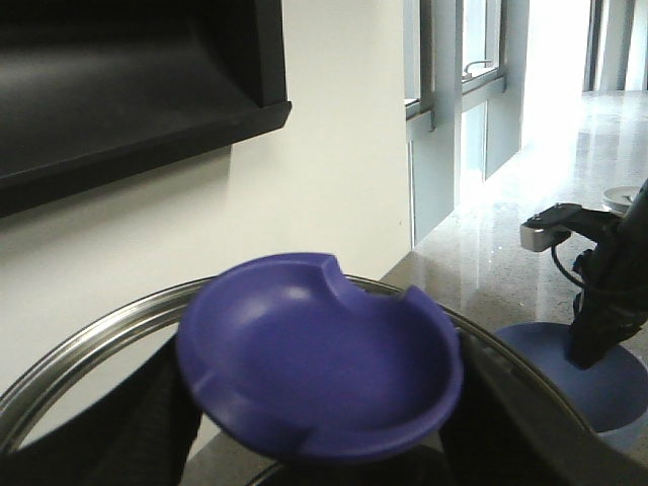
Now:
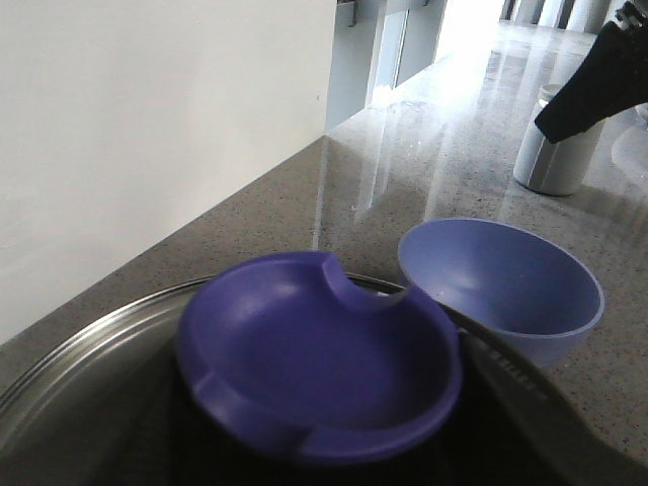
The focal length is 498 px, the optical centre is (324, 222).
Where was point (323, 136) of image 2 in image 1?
[410, 252]
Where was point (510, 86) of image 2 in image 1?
[593, 170]
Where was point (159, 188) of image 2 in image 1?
hidden
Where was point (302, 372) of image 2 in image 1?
moved
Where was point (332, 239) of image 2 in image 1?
hidden
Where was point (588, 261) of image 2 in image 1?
out of view
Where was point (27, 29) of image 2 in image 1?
[191, 249]
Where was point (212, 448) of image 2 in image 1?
out of view
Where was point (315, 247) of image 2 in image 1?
hidden
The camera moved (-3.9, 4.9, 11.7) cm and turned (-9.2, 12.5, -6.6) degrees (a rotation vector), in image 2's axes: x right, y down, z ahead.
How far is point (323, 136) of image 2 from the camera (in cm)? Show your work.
Match in image 1: (410, 252)
Lens distortion: small
Without the rotation = (410, 252) rotated by (9.2, -12.5, 6.6) degrees = (301, 175)
Shift in y = 175 - 136 = 39 px
Pixels from centre = 175 - 222 = -47 px
Depth = (focal length × move down - pixels from centre × move ahead) / shift = (498 × 4.9 - (-47) × 11.7) / 39 = (2440.2 - (-549.9)) / 39 = 2990.1 / 39 = 76.7 cm
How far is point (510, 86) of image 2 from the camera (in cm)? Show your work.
Match in image 1: (593, 170)
Lens distortion: small
Without the rotation = (593, 170) rotated by (9.2, -12.5, 6.6) degrees = (478, 119)
Shift in y = 119 - 86 = 33 px
Pixels from centre = 119 - 222 = -103 px
Depth = (focal length × move down - pixels from centre × move ahead) / shift = (498 × 4.9 - (-103) × 11.7) / 33 = (2440.2 - (-1205.1)) / 33 = 3645.3 / 33 = 110.5 cm
